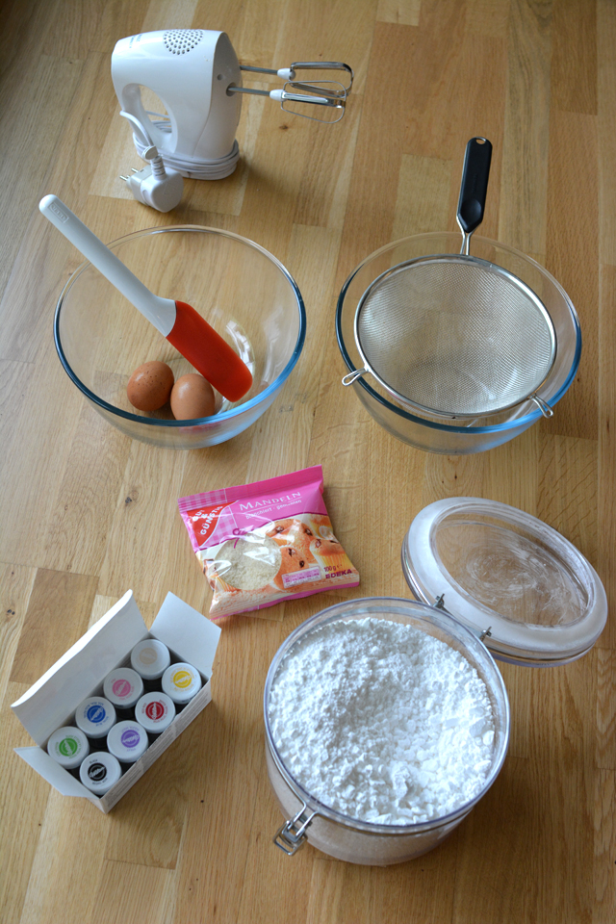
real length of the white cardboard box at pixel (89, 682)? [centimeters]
18.8
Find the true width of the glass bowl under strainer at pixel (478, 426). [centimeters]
23.7
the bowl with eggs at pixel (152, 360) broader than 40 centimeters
no
